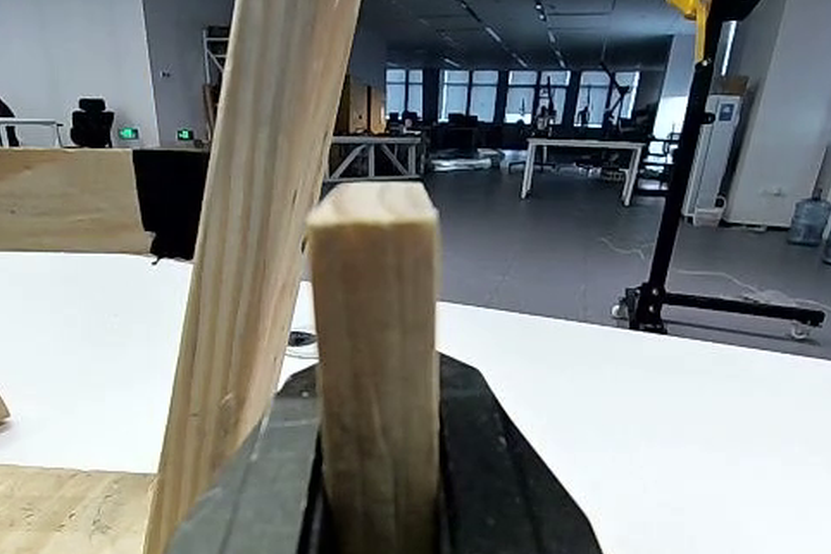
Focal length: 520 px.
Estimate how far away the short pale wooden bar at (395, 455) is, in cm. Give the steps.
Physical span ≈ 1.4 cm
Edge pixels: (323, 455), (438, 455)
Span in the image = 438 - 323 = 115 px
Distance from the camera = focal length × physical span / span in the image = 520 × 1.4 / 115 = 6.3 cm
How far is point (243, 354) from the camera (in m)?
0.10
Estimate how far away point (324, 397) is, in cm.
6.1
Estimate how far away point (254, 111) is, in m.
0.09
